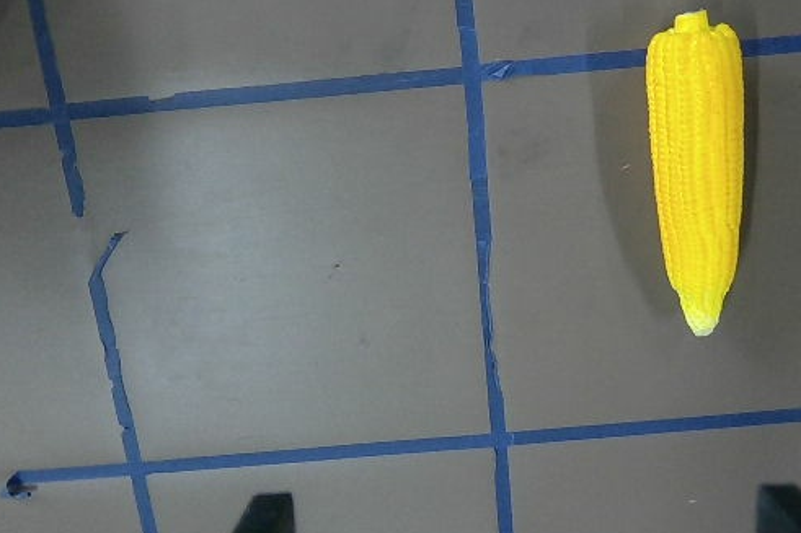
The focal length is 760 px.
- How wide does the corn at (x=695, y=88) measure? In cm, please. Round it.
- It's about 5 centimetres across.
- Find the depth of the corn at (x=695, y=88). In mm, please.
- 398 millimetres or so.
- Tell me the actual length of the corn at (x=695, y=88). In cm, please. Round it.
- Approximately 19 centimetres.
